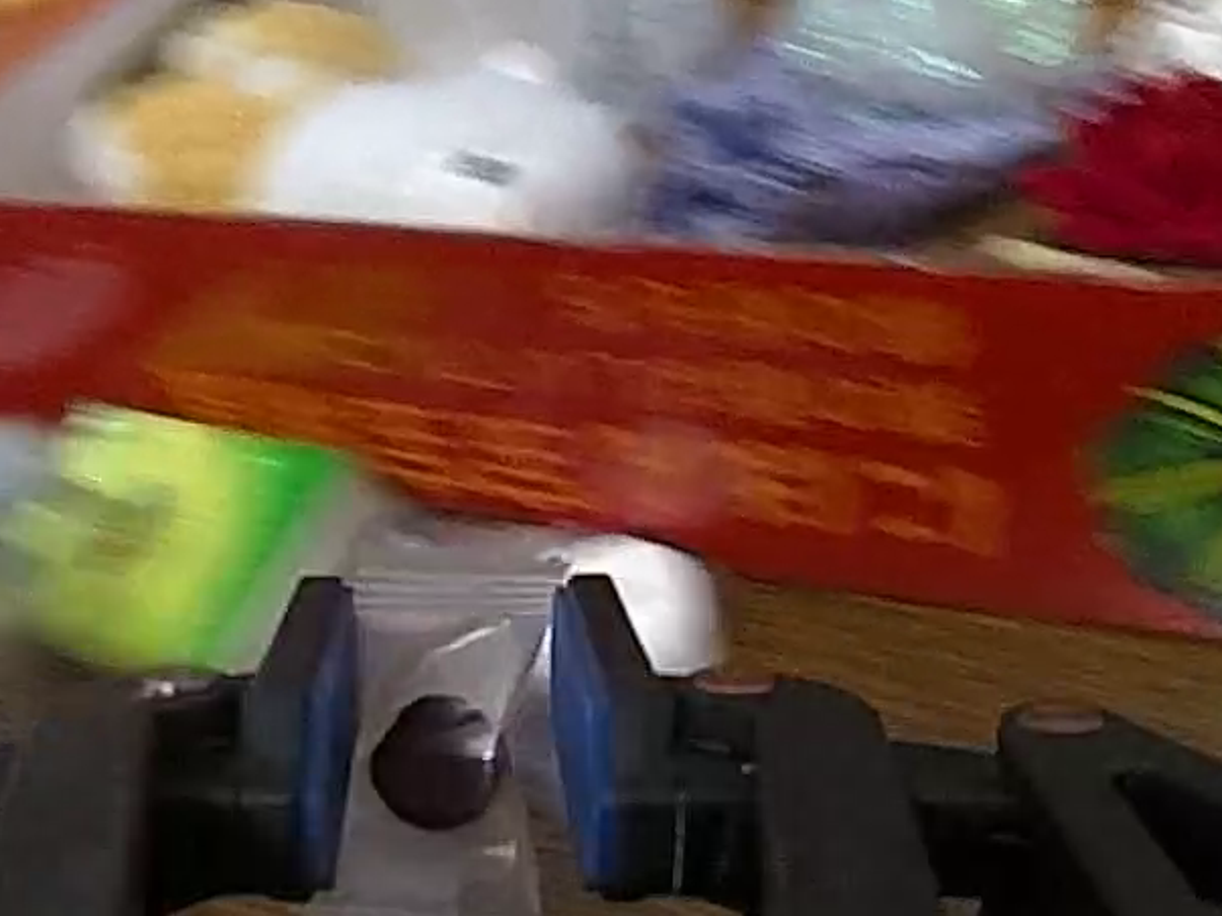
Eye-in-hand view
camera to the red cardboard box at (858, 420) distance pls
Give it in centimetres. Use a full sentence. The distance from the camera to the red cardboard box at (858, 420) is 21.1 centimetres.
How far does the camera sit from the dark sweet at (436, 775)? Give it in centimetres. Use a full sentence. In this image, the depth of the dark sweet at (436, 775) is roughly 12.5 centimetres.
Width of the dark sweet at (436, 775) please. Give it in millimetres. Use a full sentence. The width across the dark sweet at (436, 775) works out to 11 millimetres.
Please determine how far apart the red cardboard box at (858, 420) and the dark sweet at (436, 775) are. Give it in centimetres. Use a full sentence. The distance separating the red cardboard box at (858, 420) and the dark sweet at (436, 775) is roughly 10.7 centimetres.
